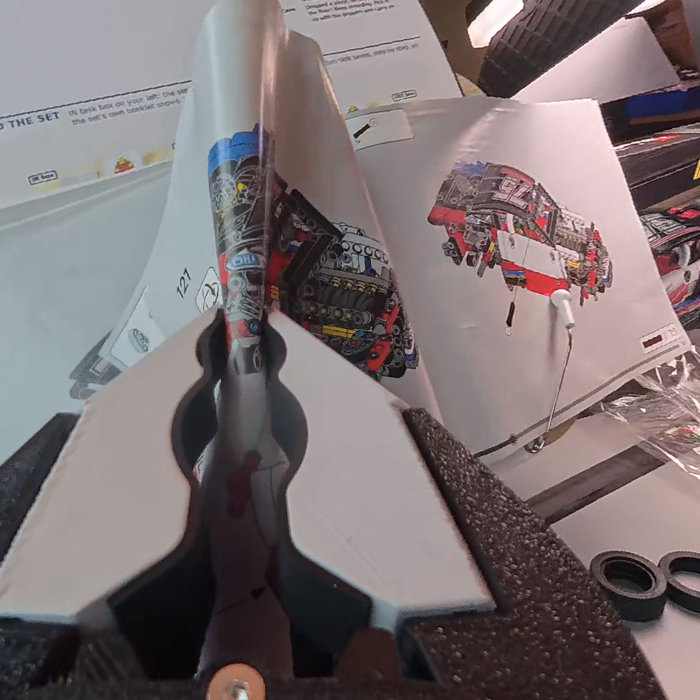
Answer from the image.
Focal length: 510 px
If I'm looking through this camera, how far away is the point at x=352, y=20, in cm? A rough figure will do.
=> 31 centimeters
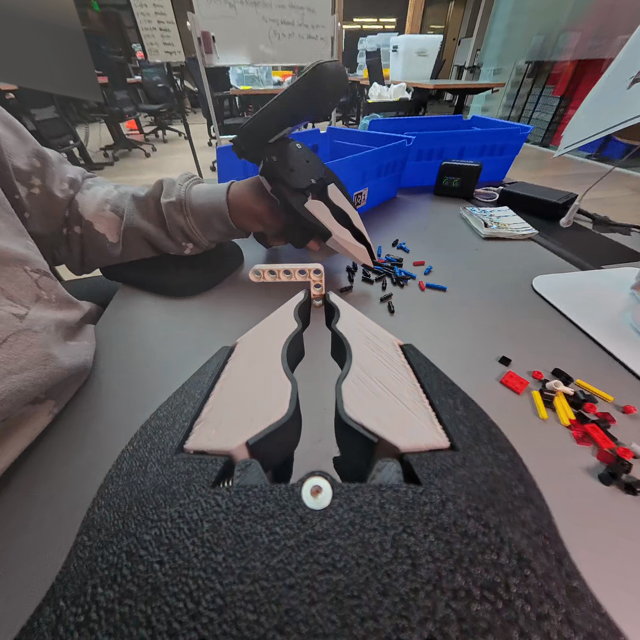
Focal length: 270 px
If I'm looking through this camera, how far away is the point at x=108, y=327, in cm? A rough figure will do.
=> 28 centimeters
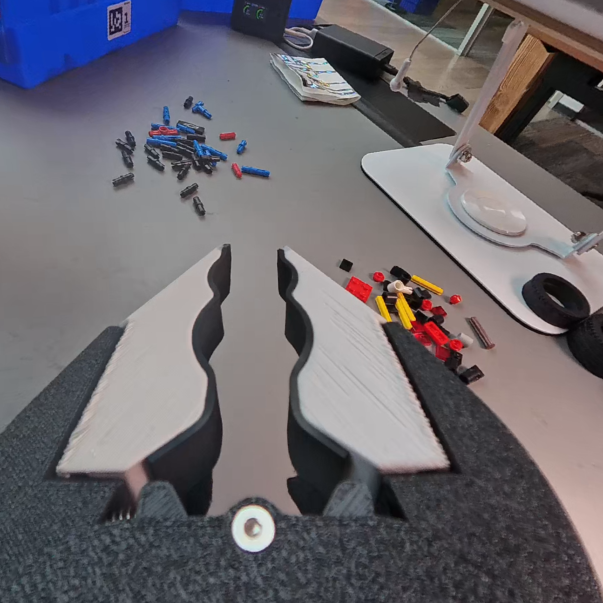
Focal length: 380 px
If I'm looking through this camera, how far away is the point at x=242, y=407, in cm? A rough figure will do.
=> 19 centimeters
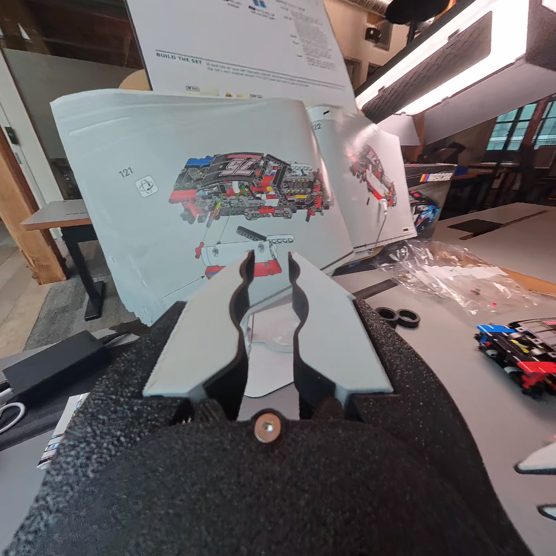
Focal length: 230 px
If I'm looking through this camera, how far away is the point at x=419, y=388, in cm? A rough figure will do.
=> 6 centimeters
